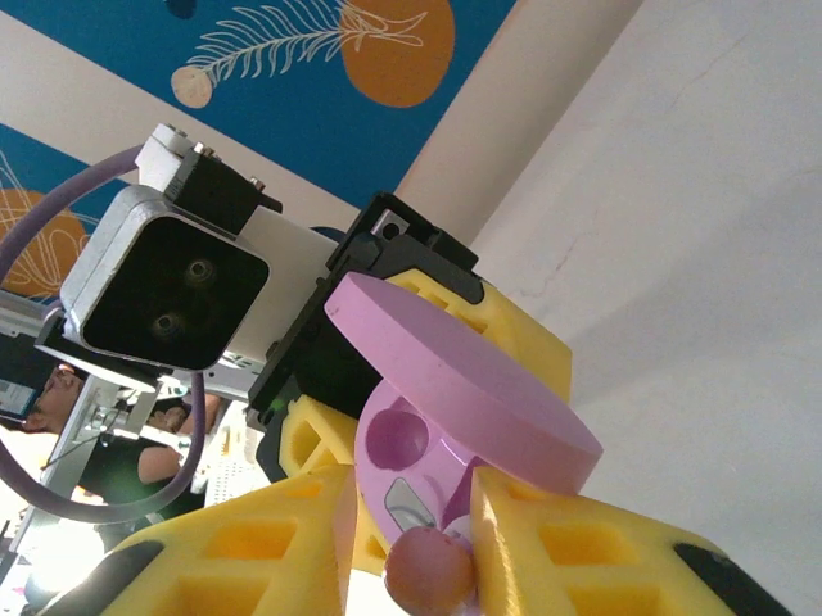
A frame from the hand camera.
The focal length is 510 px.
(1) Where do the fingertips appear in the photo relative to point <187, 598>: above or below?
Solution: above
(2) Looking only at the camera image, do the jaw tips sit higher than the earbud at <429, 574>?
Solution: yes
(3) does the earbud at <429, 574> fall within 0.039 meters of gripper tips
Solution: yes
